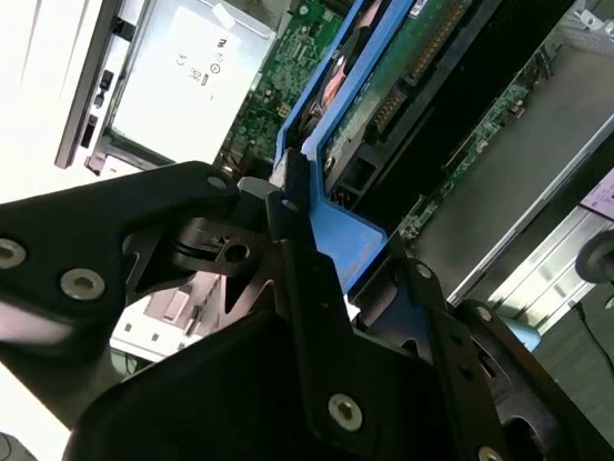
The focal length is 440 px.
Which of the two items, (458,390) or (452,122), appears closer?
(458,390)

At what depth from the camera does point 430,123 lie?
132 millimetres

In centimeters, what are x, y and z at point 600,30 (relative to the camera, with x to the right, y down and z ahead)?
(20.6, -14.1, 30.8)

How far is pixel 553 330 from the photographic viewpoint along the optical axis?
1.794 m

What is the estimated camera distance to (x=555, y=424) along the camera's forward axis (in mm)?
95

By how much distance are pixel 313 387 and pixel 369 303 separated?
0.067m

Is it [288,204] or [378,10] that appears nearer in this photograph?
[288,204]

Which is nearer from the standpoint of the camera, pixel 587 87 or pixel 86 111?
pixel 86 111

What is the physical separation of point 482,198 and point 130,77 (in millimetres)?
331

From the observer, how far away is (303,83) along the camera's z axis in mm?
438

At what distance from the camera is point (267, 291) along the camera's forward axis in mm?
97

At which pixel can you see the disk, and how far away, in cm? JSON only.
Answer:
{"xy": [414, 66], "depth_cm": 12.7}

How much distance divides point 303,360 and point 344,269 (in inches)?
2.84

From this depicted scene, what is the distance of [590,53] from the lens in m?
0.387

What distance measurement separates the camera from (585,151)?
12.68 inches

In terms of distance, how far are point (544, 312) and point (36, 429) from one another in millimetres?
673

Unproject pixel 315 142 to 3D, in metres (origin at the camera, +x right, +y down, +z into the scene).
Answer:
(0.003, -0.034, 0.169)

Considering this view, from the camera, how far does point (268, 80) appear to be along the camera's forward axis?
437mm
